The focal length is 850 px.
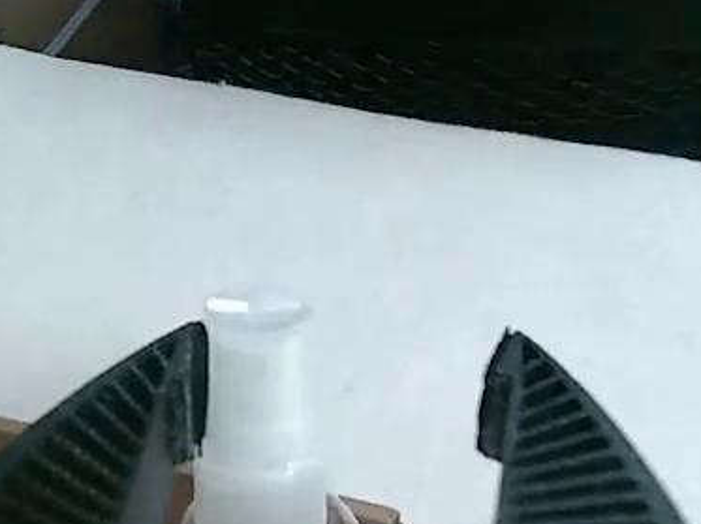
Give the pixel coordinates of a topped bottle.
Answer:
(260, 449)

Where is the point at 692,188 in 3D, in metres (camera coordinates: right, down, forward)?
(0.149, -0.032, 0.386)

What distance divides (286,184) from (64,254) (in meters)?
0.100

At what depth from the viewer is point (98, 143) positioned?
1.267ft

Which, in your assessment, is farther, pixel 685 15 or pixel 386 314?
pixel 685 15

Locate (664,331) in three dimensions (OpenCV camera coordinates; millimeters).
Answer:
(117, 26, 332)

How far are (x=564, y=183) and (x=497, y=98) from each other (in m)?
0.177

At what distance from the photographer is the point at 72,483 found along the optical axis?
0.096 meters

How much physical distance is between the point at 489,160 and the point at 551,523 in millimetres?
311

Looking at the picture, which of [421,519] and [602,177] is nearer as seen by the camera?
[421,519]

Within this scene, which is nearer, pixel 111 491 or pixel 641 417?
pixel 111 491

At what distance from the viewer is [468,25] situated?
0.517 meters

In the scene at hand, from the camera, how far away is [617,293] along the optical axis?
1.126 ft

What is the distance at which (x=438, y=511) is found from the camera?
0.900 feet

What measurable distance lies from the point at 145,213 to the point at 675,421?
219 mm

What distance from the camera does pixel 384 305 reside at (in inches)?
13.04

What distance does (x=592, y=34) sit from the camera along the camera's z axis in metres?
0.506

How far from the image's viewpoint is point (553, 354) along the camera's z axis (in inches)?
12.63
